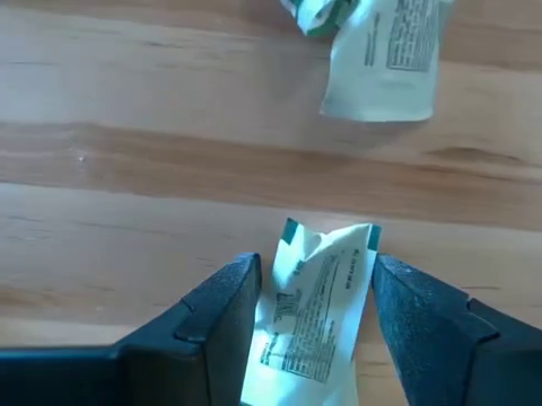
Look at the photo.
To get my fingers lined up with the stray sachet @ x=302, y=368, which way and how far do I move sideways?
0.5 centimeters left
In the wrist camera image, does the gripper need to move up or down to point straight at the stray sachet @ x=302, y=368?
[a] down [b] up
a
